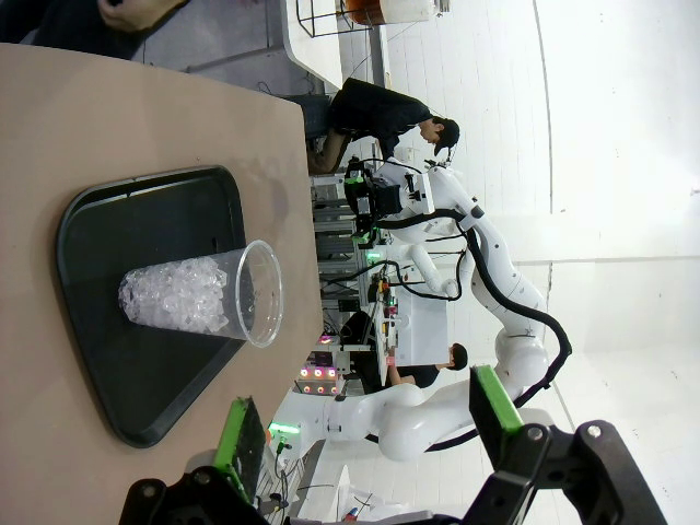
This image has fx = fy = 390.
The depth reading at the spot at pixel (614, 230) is 314.6 cm.
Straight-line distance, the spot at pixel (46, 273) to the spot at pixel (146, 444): 20.1 cm.
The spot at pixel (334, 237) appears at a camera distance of 290.6 cm.
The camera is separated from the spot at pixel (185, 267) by 32.3 cm.
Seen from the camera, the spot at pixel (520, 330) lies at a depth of 80.9 cm.
